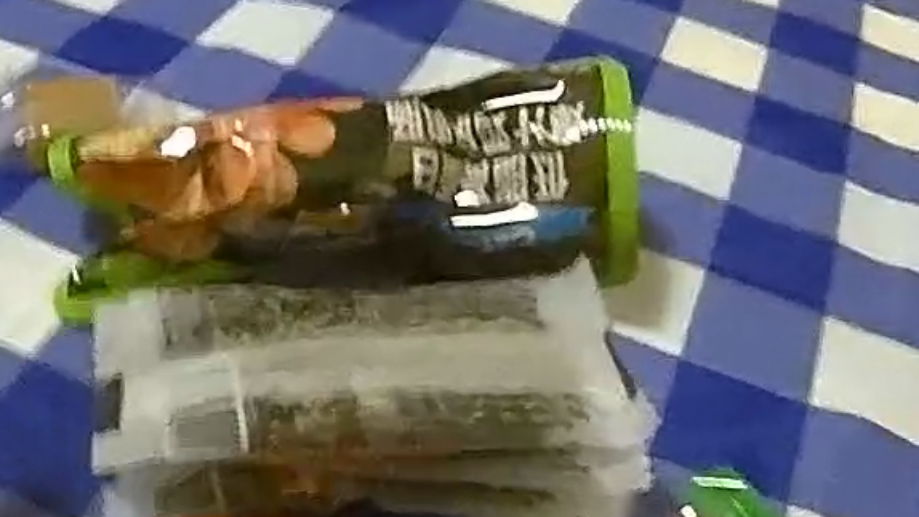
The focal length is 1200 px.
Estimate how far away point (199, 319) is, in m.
0.194
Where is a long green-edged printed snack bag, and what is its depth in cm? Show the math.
Pixel: (505, 170)
Opposite edges: (94, 205), (634, 168)
Span in pixels = sqrt((634 - 94)**2 + (205 - 168)**2) = 541 px
Real span ~ 10.3 cm
Depth = focal length * real span / span in pixels = 1200 * 10.3 / 541 = 22.8 cm
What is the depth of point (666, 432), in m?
0.211
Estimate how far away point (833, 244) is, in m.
0.257
